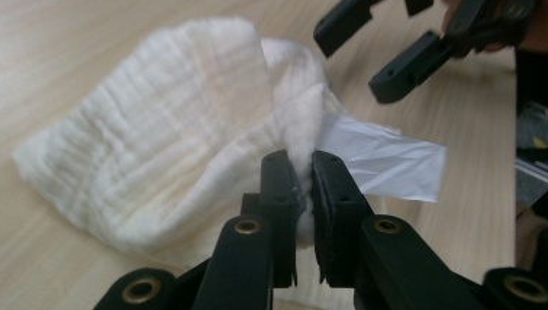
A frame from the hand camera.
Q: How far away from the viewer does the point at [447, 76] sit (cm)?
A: 27.8 cm
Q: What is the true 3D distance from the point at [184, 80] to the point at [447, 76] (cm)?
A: 25.1 cm
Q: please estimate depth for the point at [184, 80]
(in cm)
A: 11.5 cm
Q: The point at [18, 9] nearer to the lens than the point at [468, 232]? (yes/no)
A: no
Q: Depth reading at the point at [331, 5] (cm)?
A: 31.0 cm
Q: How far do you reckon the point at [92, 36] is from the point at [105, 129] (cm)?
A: 15.9 cm
